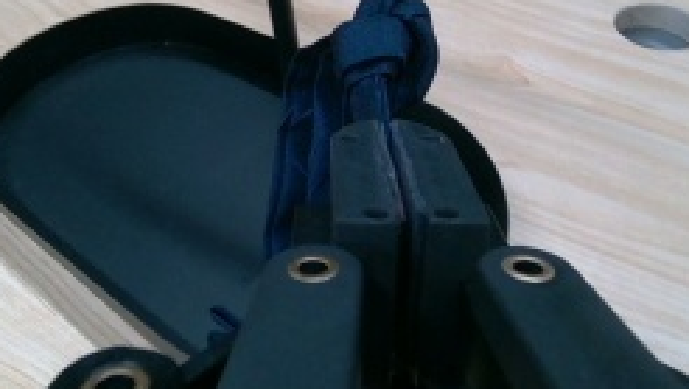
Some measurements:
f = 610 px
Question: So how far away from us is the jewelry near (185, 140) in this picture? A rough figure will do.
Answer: Jewelry not found

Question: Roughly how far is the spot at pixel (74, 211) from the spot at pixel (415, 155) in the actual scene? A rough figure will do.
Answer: ~24 centimetres

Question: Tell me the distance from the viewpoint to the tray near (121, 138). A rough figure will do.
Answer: ~32 centimetres

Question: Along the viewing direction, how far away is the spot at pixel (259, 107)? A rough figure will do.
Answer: ~33 centimetres

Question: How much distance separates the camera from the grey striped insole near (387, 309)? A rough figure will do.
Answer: Grey striped insole not visible

